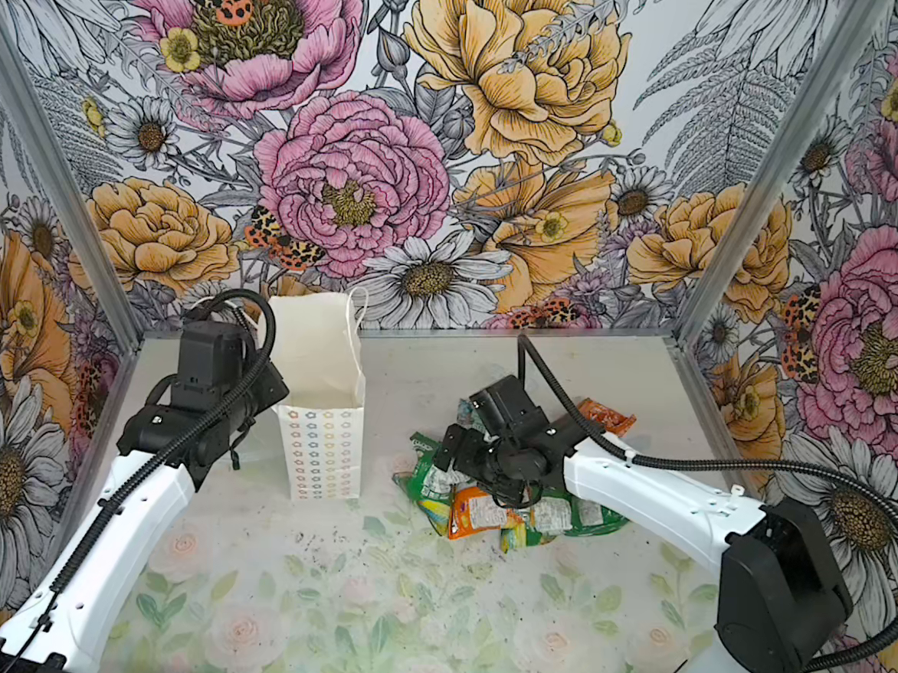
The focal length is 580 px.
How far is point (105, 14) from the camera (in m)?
0.815
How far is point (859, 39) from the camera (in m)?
0.810
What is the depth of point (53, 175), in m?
0.960
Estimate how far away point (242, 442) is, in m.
0.684
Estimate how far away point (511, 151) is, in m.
0.970
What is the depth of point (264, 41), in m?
0.848
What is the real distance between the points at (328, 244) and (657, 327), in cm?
74.4
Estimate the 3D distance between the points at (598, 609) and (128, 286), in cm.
105.0
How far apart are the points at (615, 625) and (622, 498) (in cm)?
39.2
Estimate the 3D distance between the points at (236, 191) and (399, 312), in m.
0.408
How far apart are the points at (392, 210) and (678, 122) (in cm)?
48.4
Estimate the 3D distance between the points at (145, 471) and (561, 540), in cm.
68.3
